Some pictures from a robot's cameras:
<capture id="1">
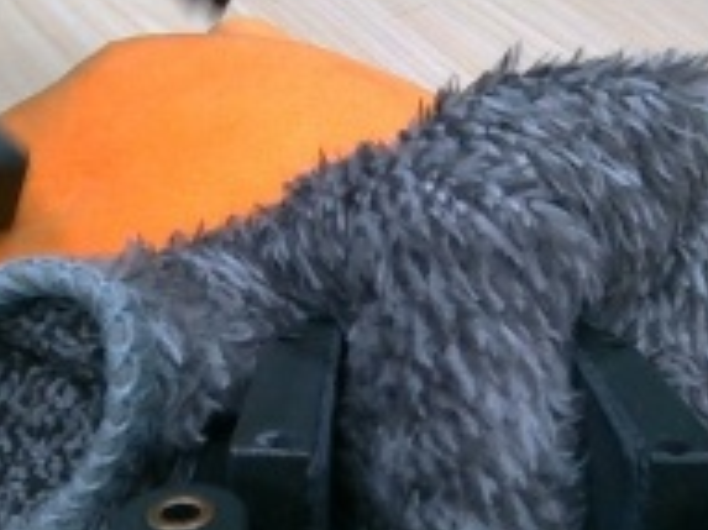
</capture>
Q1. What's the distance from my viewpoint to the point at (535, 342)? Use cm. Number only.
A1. 8.4

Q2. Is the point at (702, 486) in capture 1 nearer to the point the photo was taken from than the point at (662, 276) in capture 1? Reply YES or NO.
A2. YES.

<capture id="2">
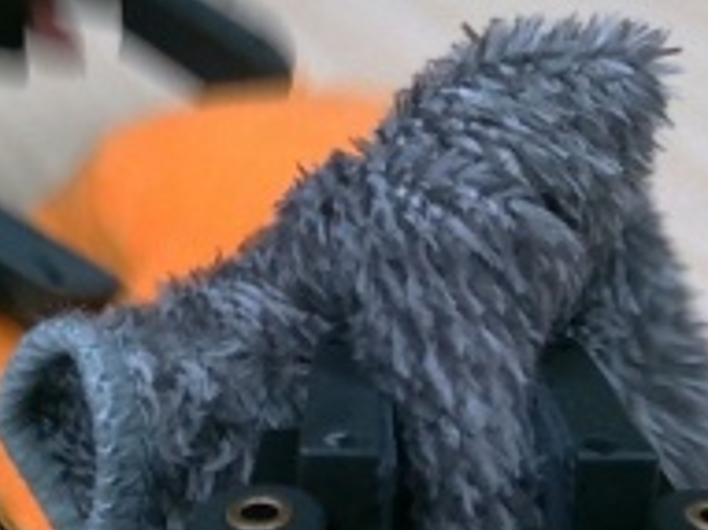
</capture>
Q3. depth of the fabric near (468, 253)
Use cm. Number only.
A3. 8.5

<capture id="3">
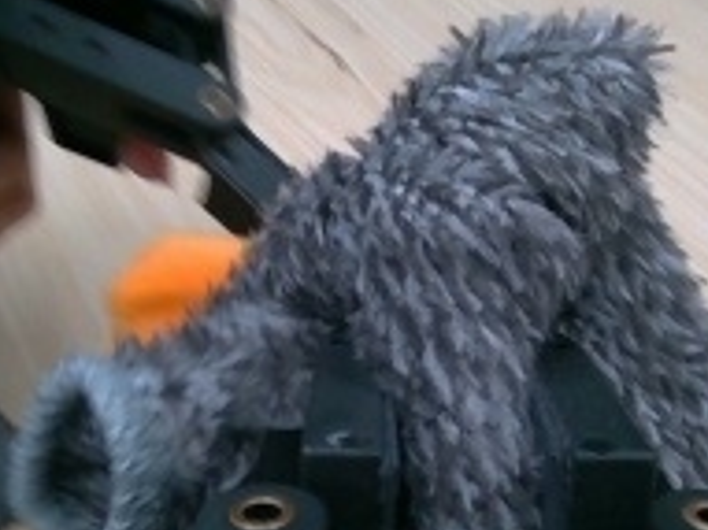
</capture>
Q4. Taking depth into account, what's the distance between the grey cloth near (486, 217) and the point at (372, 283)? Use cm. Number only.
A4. 1.4

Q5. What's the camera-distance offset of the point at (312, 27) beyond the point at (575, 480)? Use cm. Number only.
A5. 35.2

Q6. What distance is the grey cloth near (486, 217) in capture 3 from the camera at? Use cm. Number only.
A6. 8.5

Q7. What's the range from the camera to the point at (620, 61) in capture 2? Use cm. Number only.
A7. 9.1

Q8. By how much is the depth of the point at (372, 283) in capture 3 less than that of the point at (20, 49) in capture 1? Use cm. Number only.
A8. 20.2

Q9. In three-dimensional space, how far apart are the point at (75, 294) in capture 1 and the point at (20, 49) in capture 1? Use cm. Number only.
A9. 22.7

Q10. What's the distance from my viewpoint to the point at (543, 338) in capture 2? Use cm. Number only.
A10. 8.8

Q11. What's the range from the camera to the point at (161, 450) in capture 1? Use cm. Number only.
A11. 8.9

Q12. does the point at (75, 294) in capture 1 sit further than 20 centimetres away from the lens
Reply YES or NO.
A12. NO.

